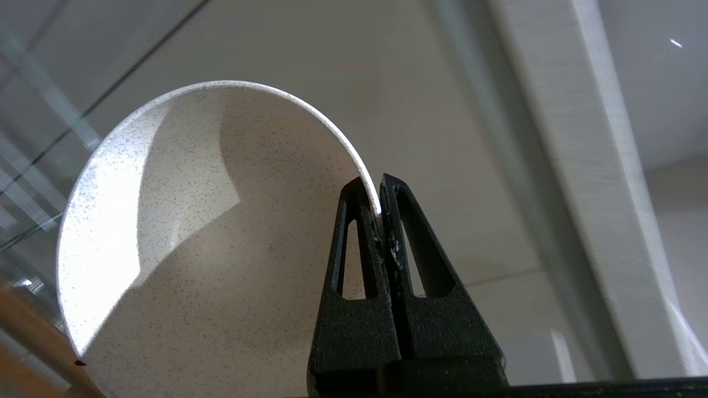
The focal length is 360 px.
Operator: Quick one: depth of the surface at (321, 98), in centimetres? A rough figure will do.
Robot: 28 centimetres.
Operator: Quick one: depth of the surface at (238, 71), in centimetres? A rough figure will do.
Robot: 29 centimetres.
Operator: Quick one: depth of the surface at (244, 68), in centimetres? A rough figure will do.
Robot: 28 centimetres.
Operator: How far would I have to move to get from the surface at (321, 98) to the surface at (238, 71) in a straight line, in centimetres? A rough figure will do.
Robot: 7 centimetres.
